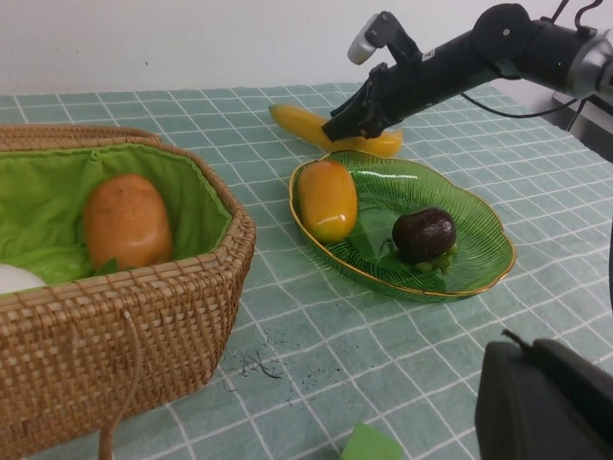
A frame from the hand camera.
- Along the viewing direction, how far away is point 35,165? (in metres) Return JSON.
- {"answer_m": 0.414}
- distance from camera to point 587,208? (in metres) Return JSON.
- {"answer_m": 0.861}
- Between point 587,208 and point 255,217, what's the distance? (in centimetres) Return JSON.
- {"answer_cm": 52.5}
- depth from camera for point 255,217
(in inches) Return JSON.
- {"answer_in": 24.9}
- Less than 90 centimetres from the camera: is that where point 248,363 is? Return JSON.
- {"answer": true}
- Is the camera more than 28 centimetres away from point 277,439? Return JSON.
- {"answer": true}
